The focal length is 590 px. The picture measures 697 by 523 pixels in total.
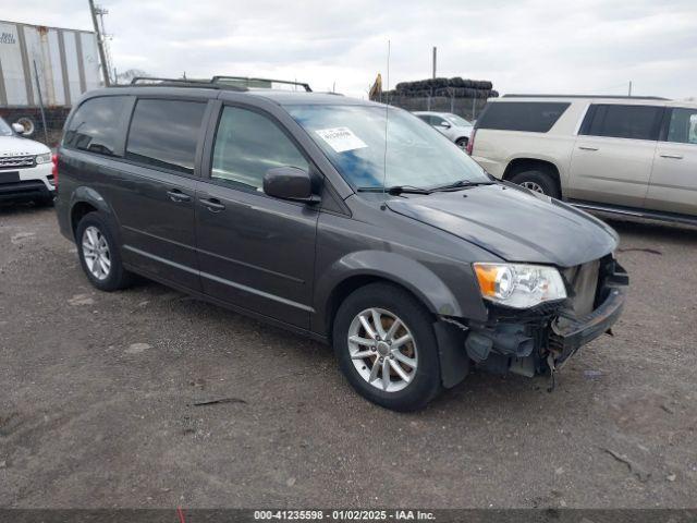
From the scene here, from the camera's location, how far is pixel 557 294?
300 cm

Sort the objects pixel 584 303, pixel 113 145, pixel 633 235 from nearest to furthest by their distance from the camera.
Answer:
pixel 584 303 < pixel 113 145 < pixel 633 235

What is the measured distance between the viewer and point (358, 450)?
3021 mm

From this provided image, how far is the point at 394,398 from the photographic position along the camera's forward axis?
10.8 feet

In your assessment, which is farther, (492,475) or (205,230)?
(205,230)

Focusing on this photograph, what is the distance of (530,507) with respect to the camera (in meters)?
2.63

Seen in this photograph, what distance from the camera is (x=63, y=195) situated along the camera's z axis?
5.48 meters

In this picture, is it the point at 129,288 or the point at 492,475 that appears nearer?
the point at 492,475

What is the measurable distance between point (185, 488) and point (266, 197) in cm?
178

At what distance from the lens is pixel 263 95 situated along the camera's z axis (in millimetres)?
3969

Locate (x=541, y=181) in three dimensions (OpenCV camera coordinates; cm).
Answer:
(271, -112, 830)

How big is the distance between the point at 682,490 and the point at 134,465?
8.49 ft

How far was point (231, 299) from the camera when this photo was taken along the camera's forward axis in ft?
13.4

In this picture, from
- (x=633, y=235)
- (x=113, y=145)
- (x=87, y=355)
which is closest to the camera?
(x=87, y=355)

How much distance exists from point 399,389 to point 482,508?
838 millimetres

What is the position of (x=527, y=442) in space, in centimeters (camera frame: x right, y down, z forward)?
(94, 95, 311)

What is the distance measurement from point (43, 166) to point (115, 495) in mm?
7723

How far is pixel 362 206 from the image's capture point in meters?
3.36

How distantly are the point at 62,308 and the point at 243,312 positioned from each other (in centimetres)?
193

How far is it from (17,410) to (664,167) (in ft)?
24.3

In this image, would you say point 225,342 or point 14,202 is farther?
point 14,202

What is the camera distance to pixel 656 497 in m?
2.70

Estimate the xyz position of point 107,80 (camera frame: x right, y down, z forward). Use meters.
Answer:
(-10.09, -7.59, 24.77)
